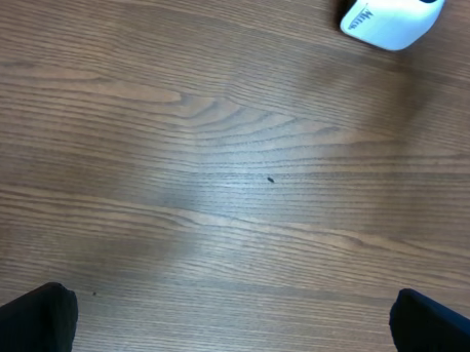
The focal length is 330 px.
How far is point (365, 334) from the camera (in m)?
0.395
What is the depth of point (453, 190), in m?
0.422
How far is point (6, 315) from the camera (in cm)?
7.1
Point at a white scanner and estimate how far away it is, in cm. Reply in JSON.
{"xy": [388, 24], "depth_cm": 35.8}
